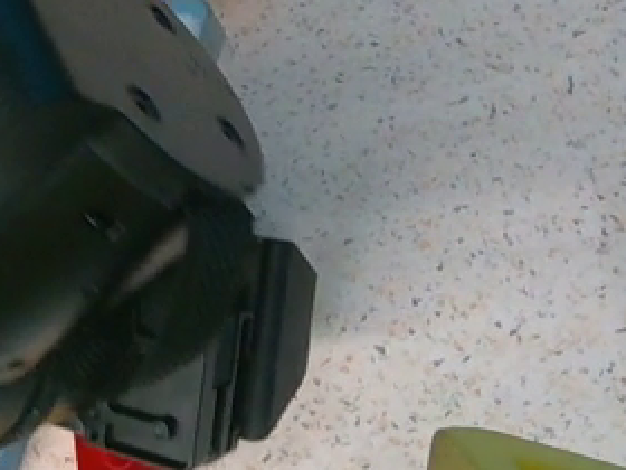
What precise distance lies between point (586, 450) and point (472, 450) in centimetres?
26.3

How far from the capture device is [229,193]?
13.6cm

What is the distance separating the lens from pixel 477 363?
1.122ft

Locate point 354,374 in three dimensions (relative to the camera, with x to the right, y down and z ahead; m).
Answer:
(0.014, 0.052, 0.343)

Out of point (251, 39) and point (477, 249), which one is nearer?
point (477, 249)

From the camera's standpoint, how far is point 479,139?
1.201 ft

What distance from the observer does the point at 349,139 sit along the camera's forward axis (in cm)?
37.0

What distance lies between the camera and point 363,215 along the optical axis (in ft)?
1.181

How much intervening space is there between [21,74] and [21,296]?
1.64 inches

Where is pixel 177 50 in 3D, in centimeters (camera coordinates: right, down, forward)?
(-2.4, -3.3, 15.3)

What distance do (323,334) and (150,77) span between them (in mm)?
225

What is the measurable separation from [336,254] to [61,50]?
25.1 centimetres

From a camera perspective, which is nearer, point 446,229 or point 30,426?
point 30,426

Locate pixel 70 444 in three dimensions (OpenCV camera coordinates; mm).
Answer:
(-95, 82, 341)

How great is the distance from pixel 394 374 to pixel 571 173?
10.5 centimetres

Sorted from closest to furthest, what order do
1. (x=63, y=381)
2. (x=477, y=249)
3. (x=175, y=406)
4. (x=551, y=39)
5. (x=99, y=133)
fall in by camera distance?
(x=99, y=133)
(x=63, y=381)
(x=175, y=406)
(x=477, y=249)
(x=551, y=39)

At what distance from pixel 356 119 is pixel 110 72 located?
0.843 feet

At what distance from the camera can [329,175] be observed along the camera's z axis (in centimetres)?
36.6

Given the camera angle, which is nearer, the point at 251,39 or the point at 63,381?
the point at 63,381

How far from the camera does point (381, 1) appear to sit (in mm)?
386

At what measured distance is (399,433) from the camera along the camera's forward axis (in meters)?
0.337

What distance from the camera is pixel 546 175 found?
14.19 inches

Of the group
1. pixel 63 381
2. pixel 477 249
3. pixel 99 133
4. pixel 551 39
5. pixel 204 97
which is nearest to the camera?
pixel 99 133
